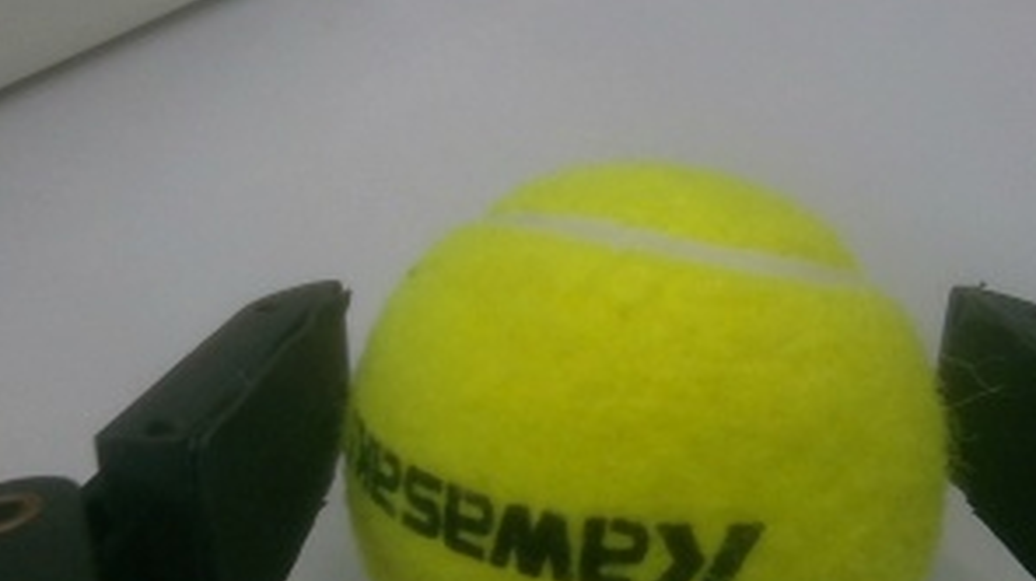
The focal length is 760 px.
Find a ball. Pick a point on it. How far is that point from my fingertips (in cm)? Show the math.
Where the fingertips would meet: pixel (629, 313), depth: about 11.2 cm
Ball: pixel (645, 442), depth: about 5.7 cm
Forward = object depth - fingertip depth = 5.7 - 11.2 = -5.5 cm
Right of the fingertips: about -0.3 cm
Down from the fingertips: about 0.7 cm
Straight-line distance = sqrt(forward^2 + right^2 + down^2) = sqrt((-5.5)^2 + (-0.3)^2 + 0.7^2) = 5.6 cm
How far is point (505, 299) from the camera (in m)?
0.064
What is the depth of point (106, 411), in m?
0.139
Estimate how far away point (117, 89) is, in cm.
19.9
